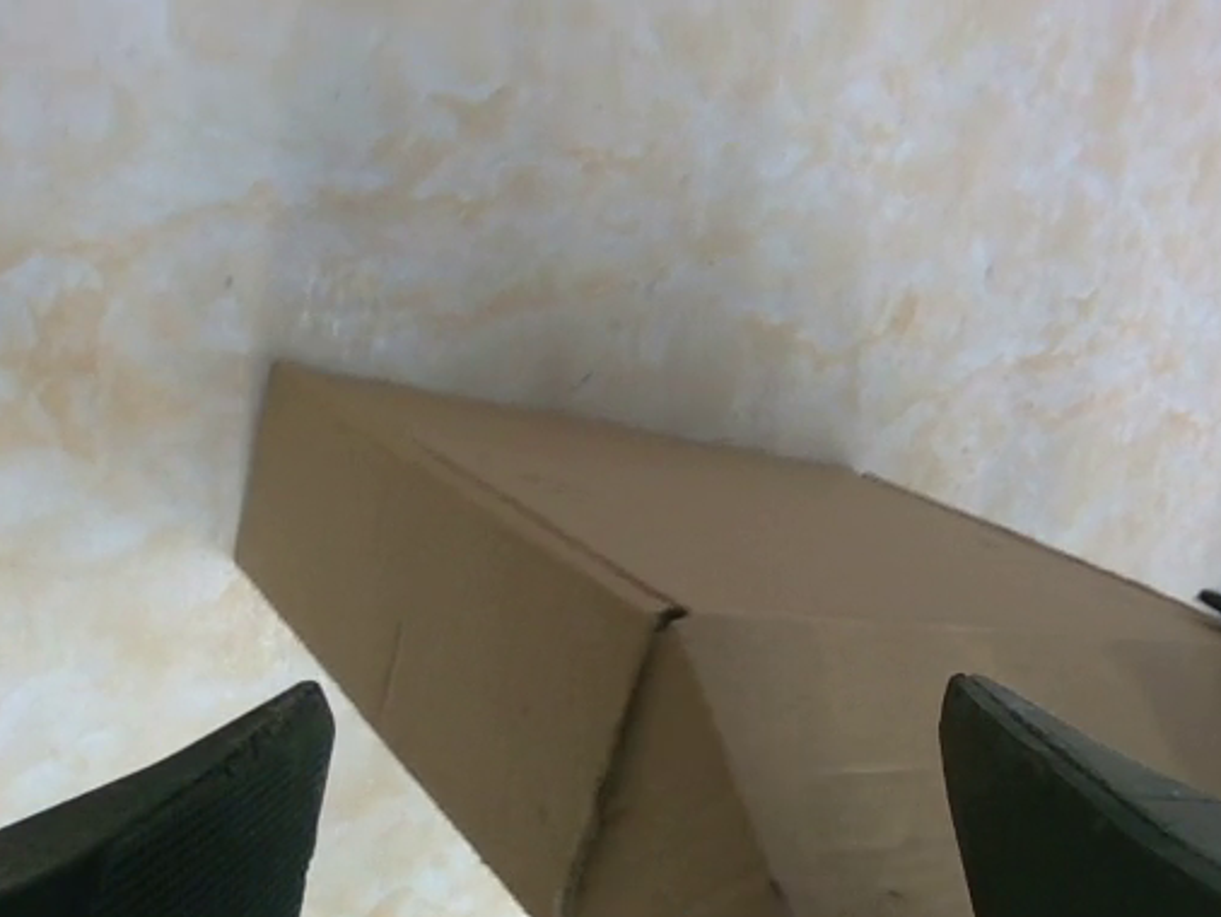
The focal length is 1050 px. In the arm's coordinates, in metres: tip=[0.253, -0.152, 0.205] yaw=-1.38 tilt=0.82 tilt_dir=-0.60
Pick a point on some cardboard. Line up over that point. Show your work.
Cardboard: pixel (643, 628)
Spot straight below the gripper: (225, 460)
Error right in the picture ≈ 0.011 m
Error up in the picture ≈ 0.004 m
Picture right, in the arm's axes = (cos(yaw), sin(yaw)) = (cos(-1.38), sin(-1.38)) = (0.190, -0.982)
Picture up, in the arm's axes = (-sin(yaw), cos(yaw)) = (0.982, 0.190)
Move = error right * picture right + error up * picture up = 0.011 * (0.190, -0.982) + 0.004 * (0.982, 0.190) = (0.006, -0.010) m
New position = tip + move = (0.253, -0.152) + (0.006, -0.010) = (0.259, -0.162) m
Length of the move = sqrt(0.006^2 + (-0.010)^2) = 0.012 m
Lined up before the move (within 0.02 m)? 0.012 < 0.02, so yes
